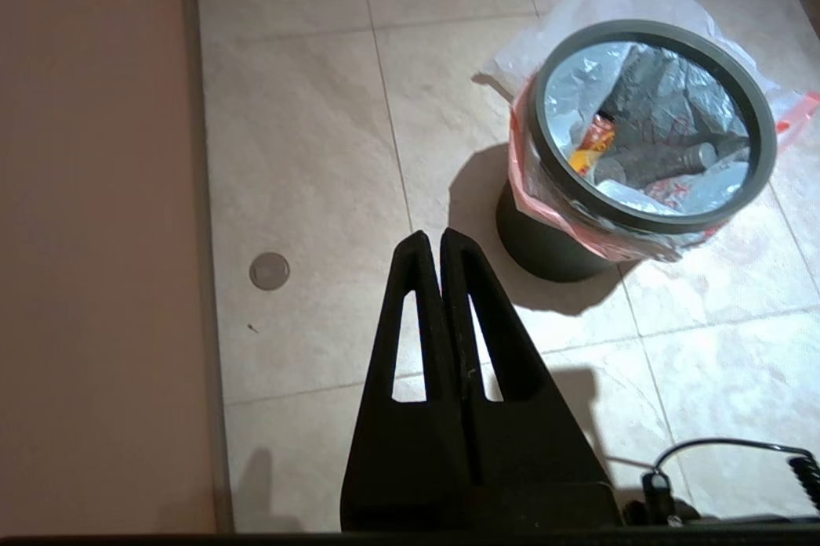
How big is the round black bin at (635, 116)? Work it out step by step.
Physical span ≈ 25.2 cm
Edge pixels: (549, 54), (751, 201)
Span in pixels = √((751 - 549)² + (201 - 54)²) = 250 px
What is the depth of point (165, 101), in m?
0.651
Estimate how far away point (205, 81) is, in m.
0.850
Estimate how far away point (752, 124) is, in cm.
53.1
